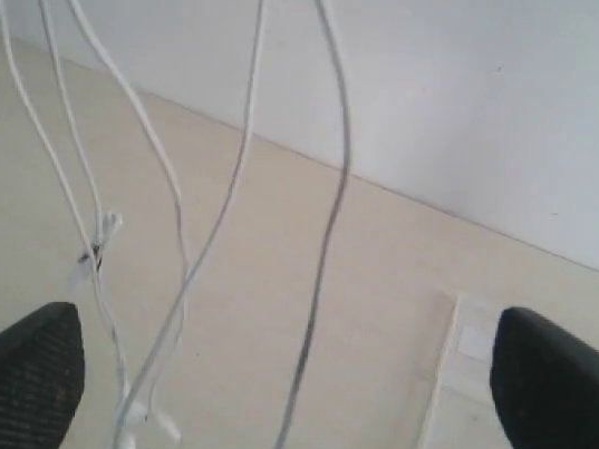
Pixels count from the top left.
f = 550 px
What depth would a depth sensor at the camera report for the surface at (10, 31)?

34.6 inches

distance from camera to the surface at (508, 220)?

23.0 inches

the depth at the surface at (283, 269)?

20.6 inches

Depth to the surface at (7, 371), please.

3.5 inches

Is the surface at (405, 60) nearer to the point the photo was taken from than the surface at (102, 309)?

No

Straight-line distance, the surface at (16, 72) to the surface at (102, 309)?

18.7 inches

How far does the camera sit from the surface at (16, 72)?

29.9 inches

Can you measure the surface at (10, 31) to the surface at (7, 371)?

37.7 inches

